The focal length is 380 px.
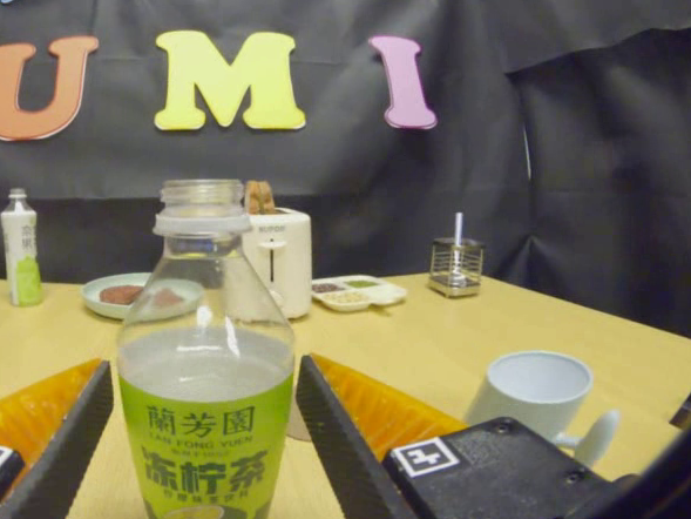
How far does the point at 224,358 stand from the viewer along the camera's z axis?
0.386 ft

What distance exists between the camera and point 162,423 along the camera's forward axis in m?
0.109

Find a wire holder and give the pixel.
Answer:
(455, 265)

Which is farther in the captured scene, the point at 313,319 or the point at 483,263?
the point at 483,263

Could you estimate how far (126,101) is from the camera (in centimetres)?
64.0

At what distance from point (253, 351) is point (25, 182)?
0.793m

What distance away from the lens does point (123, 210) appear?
66.6cm

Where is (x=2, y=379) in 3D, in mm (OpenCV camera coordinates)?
(-298, 150, 228)

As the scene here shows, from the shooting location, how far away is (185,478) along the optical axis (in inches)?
4.42

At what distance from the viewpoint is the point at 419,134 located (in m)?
0.927

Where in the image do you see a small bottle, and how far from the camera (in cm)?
[20, 250], 40.3 cm

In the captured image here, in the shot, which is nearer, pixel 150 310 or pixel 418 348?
pixel 150 310

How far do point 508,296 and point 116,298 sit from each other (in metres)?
0.669

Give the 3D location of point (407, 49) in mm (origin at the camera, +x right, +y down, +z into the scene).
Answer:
(227, -635, 896)

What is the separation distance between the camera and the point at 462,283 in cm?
66.1

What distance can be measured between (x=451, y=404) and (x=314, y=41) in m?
0.920

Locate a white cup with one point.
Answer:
(534, 389)

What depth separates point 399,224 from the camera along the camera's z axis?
0.927 meters

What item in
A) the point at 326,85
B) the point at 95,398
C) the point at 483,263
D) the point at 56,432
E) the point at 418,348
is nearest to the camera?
the point at 56,432

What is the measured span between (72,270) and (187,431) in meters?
0.732

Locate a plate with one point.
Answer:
[136,295]

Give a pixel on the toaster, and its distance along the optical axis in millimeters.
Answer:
(282, 254), 503 millimeters
